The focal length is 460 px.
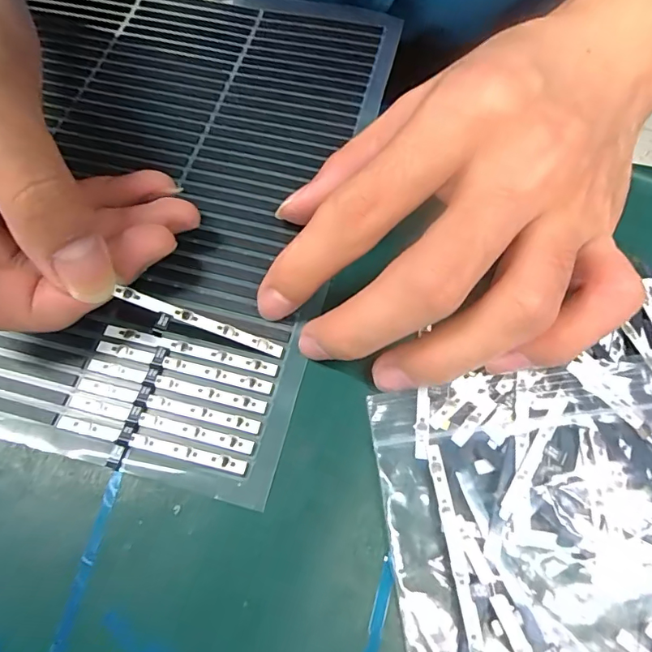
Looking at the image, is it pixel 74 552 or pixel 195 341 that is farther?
pixel 195 341

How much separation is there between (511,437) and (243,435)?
8.1cm

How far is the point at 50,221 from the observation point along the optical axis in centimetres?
12.8

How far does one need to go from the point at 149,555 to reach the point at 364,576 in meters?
0.06

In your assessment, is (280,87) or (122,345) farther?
(280,87)

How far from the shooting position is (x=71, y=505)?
5.33 inches

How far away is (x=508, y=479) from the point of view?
134mm

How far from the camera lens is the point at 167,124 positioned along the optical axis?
0.665 feet

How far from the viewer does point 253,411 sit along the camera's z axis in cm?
14.8

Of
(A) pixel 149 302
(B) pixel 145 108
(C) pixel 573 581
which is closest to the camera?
(C) pixel 573 581

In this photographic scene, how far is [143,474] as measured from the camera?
0.14m

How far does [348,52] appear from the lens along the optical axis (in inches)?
8.76

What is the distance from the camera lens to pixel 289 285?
0.15m

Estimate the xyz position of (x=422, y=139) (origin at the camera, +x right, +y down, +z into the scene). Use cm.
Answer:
(2.7, -5.3, 13.0)

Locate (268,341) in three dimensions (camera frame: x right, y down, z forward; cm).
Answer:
(-2.0, 0.5, 15.6)

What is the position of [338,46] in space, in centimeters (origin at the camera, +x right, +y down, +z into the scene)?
(0.6, -13.5, 22.4)

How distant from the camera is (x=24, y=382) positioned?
0.501 ft

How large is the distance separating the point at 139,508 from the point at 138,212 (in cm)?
9.7

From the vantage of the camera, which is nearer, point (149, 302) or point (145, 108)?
point (149, 302)

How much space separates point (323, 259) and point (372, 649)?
0.353 ft

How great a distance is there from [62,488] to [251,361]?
6.7 cm

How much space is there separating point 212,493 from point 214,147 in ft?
0.46

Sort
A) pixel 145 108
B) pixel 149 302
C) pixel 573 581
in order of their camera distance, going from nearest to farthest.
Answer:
1. pixel 573 581
2. pixel 149 302
3. pixel 145 108
